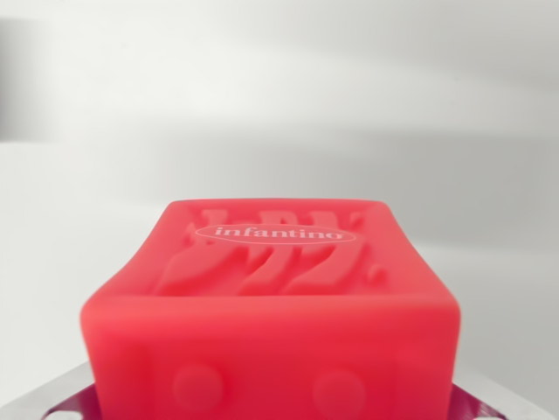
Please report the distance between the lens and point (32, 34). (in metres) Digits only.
0.203

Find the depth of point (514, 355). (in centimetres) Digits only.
24.9

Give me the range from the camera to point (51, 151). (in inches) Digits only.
8.6

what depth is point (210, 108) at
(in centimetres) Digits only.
21.2

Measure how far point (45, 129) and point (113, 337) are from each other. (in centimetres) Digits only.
18.3

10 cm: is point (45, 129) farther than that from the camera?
yes

